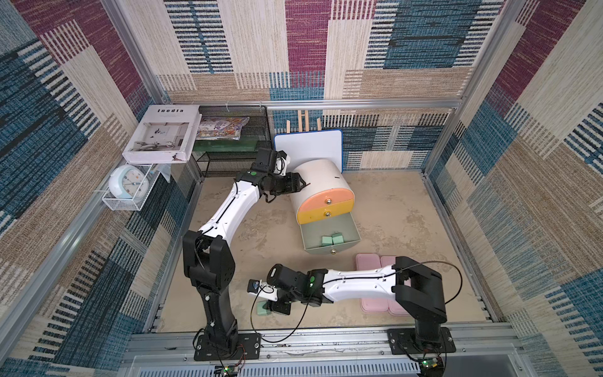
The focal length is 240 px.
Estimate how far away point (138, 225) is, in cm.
82.2
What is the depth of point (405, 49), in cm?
81.9
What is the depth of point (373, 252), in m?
0.95
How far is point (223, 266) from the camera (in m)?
0.50
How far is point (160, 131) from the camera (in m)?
0.77
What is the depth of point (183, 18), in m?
0.73
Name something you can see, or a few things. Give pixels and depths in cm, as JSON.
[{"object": "colourful snack bag", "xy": [224, 128], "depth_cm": 85.4}, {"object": "white alarm clock", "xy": [126, 181], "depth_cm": 65.8}, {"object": "black wire shelf", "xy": [230, 140], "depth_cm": 83.0}, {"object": "white wire basket", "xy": [130, 185], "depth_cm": 66.6}, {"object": "white magazine book", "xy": [165, 133], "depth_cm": 76.4}, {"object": "blue framed whiteboard", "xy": [327, 145], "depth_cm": 106.9}]
